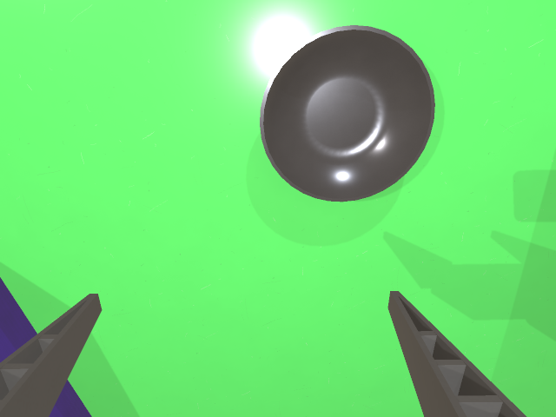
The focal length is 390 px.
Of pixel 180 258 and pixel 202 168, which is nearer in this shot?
pixel 202 168

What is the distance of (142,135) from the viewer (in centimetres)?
34.9

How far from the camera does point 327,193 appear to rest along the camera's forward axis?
1.147 feet

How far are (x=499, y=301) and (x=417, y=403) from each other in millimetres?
181

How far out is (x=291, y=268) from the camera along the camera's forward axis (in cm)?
41.7

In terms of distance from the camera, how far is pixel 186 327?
1.462ft

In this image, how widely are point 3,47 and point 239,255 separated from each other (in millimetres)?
270

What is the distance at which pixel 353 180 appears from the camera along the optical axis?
0.356 meters

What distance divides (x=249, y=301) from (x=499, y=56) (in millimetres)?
337

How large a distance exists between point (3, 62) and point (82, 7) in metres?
0.082

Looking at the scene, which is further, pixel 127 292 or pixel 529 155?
pixel 127 292

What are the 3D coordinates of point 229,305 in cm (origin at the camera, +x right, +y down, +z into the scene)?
(-5.4, 10.8, 43.5)

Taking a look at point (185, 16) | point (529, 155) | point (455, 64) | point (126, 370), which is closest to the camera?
point (185, 16)

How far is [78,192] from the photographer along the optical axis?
1.212ft

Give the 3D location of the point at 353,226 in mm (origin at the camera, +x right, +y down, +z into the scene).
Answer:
(77, 18, 398)

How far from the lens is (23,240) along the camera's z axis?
38.9 cm

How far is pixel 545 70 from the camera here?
0.340 meters
